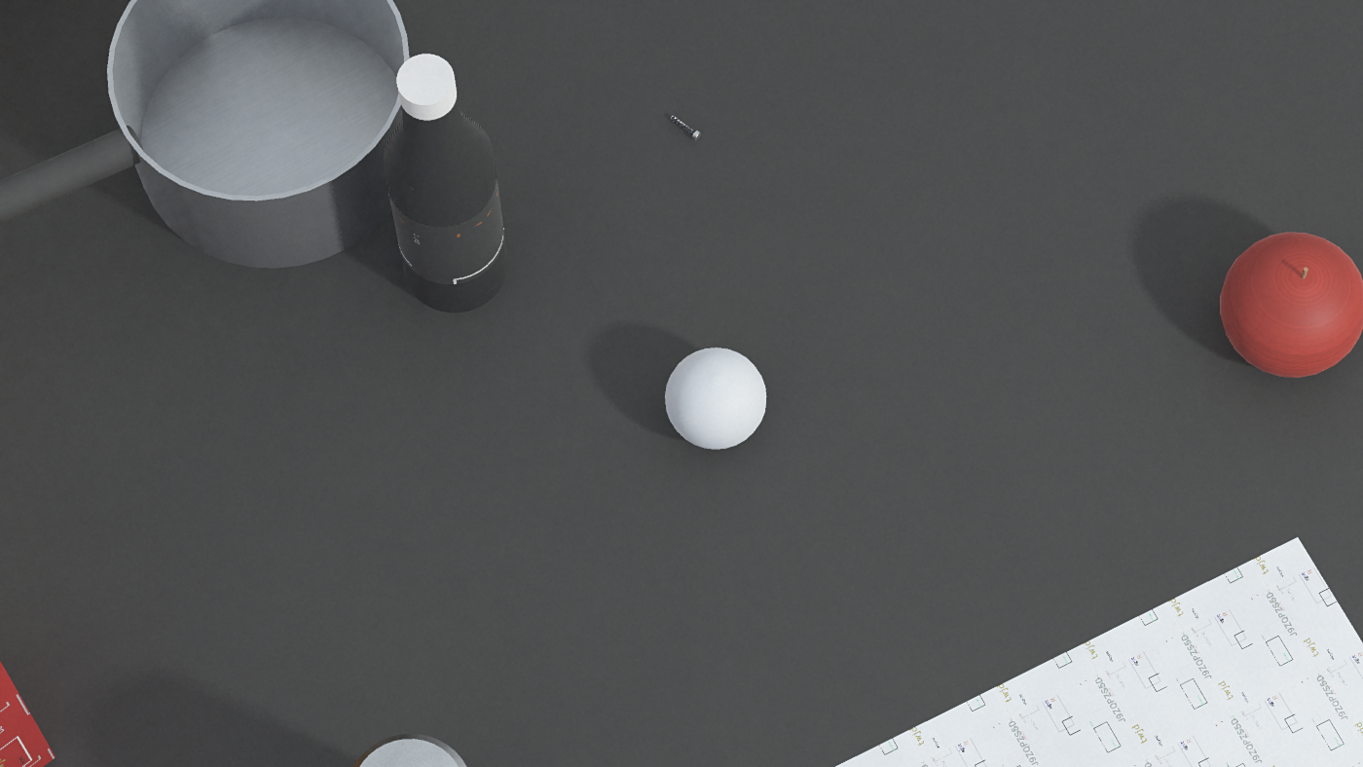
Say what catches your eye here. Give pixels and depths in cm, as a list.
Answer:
- bottle (444,193): 196.1 cm
- pot (245,125): 214.0 cm

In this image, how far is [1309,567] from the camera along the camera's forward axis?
2030 millimetres

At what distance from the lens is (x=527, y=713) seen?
2003mm

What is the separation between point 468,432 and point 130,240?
9.15 inches

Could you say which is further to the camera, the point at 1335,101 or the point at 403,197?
the point at 1335,101

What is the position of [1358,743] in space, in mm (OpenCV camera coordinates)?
(369, 196, 1991)

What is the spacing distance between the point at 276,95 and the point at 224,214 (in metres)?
0.130

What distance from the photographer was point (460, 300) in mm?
2081

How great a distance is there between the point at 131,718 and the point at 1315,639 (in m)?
0.653

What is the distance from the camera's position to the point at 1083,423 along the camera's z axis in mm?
2066

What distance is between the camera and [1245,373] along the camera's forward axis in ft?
6.813

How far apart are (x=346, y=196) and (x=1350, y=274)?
1.845ft

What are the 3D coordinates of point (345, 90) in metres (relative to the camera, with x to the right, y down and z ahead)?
(-0.198, -0.173, 2.149)

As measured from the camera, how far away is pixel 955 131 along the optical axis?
2138mm

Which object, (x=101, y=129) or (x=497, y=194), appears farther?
(x=101, y=129)

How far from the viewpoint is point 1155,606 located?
79.63 inches

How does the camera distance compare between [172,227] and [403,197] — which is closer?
[403,197]

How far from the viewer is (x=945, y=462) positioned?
205.7 cm
